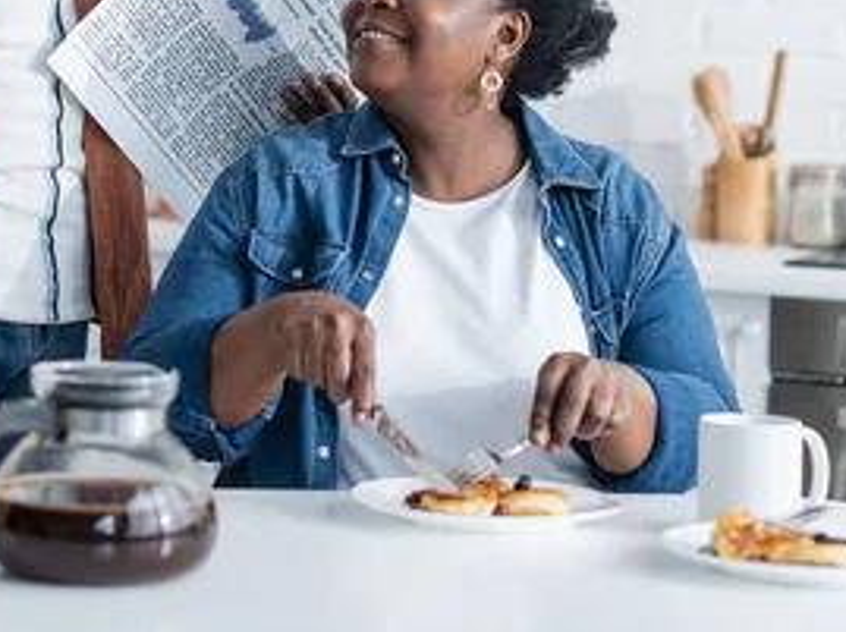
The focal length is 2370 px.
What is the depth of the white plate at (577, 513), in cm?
179.2
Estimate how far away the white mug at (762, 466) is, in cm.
179.6
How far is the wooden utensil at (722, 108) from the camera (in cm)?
403.5
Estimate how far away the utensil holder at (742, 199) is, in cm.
399.2
